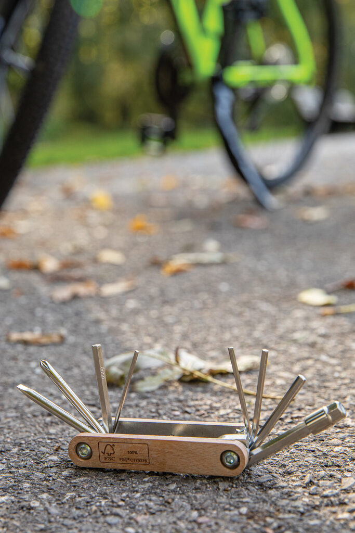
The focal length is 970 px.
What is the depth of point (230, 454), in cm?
48.3
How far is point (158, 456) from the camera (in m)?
0.49
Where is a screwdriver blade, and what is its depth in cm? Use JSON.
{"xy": [239, 390], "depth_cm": 49.0}
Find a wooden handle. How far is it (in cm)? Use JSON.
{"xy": [158, 453], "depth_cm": 48.9}
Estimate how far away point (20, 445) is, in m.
0.54
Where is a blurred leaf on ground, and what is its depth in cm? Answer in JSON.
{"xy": [170, 367], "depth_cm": 63.5}
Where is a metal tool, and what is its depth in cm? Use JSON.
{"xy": [180, 435], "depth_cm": 50.1}
